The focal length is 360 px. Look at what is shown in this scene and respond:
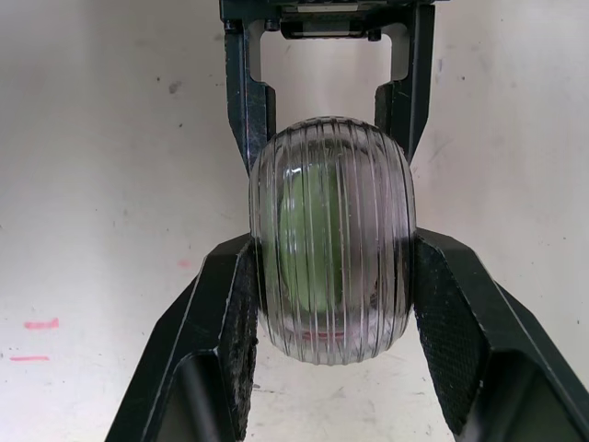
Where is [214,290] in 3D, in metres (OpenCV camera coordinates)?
(-0.016, 0.014, 0.070)

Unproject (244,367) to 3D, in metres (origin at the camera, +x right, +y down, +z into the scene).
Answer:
(-0.011, 0.031, 0.076)

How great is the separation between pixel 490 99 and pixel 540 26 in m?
0.05

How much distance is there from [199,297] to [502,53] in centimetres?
20.5

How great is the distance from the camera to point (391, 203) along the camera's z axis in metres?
0.09

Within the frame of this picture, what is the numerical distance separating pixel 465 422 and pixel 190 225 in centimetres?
16.3

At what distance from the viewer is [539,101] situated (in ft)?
0.62

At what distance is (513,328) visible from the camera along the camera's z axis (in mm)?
61

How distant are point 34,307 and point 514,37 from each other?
0.31m

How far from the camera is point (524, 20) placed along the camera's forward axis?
0.615 feet

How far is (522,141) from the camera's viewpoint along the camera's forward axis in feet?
0.62

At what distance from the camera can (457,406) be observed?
0.07m

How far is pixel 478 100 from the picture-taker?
19.0 cm

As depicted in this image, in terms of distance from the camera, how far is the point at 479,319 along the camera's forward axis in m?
0.06

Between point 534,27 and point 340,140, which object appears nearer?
point 340,140

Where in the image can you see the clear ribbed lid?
(332, 222)

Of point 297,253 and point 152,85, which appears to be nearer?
point 297,253

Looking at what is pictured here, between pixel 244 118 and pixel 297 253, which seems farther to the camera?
pixel 244 118
